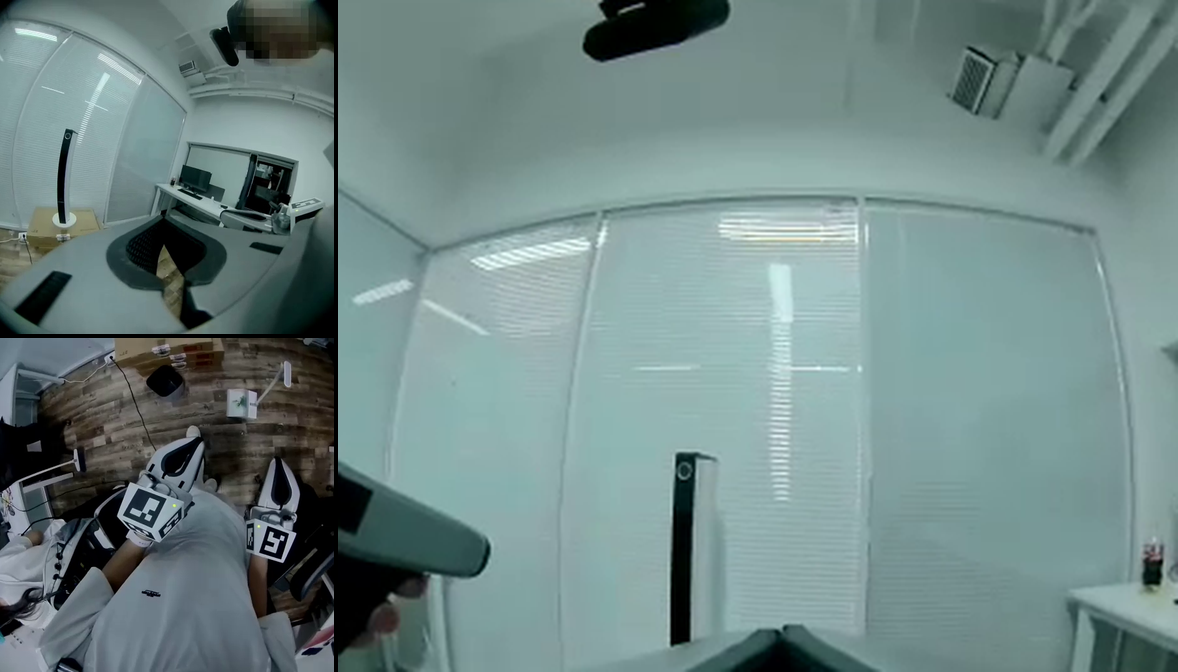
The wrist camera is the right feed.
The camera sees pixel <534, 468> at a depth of 5 ft.
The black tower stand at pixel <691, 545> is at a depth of 3 ft.
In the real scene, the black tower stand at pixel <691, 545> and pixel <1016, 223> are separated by 6 ft, point to point.
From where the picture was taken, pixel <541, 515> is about 4 ft away.
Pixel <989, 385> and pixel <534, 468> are 6 ft apart.
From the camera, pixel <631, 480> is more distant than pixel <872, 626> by 1 ft.
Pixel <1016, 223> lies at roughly 5 ft from the camera.
